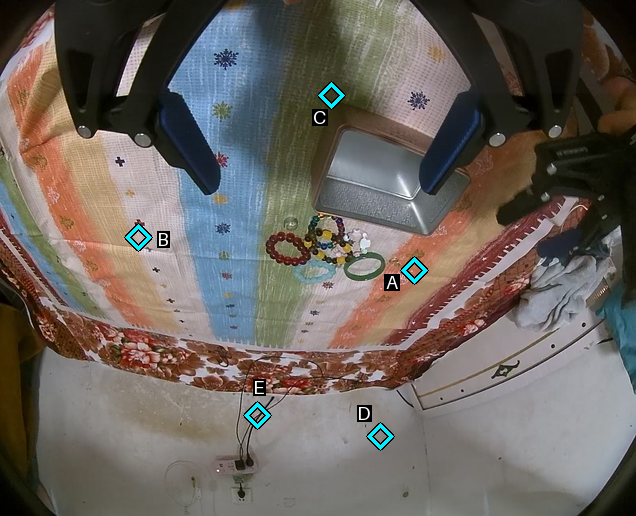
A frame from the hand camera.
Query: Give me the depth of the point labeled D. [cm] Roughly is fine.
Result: Approximately 99 centimetres
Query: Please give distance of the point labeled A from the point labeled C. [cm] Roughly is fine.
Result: Approximately 35 centimetres
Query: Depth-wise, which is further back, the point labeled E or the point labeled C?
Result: The point labeled E
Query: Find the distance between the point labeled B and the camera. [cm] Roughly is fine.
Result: Approximately 32 centimetres
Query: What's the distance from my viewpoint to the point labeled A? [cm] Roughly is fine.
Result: Approximately 44 centimetres
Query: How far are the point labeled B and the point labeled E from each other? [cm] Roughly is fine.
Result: Approximately 95 centimetres
